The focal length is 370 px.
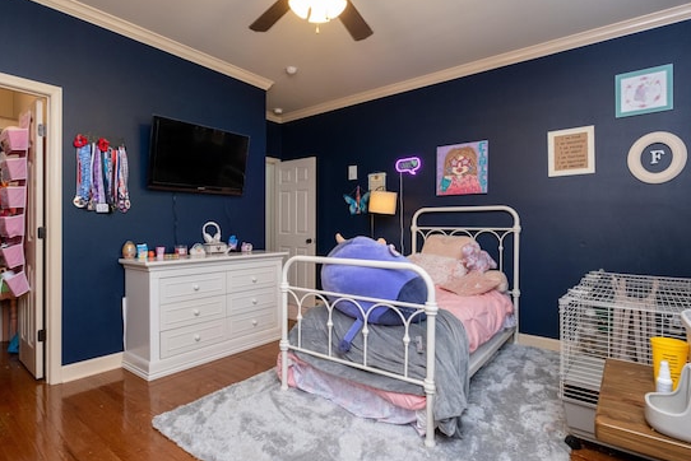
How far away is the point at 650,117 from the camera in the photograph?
3.01 meters

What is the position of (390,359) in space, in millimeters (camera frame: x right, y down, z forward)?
(247, 729, 2093)

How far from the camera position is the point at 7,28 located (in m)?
2.34

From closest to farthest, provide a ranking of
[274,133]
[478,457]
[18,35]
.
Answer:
[478,457]
[18,35]
[274,133]

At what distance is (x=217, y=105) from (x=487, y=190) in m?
2.82

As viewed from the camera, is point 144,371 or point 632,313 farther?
point 144,371

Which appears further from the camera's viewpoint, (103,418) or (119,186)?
(119,186)

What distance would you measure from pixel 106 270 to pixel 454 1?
10.9 ft

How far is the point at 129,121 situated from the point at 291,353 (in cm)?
231

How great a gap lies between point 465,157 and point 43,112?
363cm

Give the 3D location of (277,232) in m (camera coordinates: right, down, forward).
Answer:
(-0.99, 0.03, 5.24)

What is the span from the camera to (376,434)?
6.49 feet

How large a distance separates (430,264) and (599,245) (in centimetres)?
137

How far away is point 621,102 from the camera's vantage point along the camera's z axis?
3.11 metres

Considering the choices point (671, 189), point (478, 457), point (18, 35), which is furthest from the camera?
point (671, 189)

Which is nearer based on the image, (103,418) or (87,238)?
(103,418)

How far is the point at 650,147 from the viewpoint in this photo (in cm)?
301

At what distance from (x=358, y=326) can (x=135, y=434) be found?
1.37 m

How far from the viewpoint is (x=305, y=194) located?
16.2ft

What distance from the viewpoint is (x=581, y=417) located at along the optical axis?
1.94 metres

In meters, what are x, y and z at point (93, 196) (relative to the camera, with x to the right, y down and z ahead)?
(-1.94, -0.26, 2.72)

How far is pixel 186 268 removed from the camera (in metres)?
2.88

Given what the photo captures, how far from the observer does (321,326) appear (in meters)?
2.42
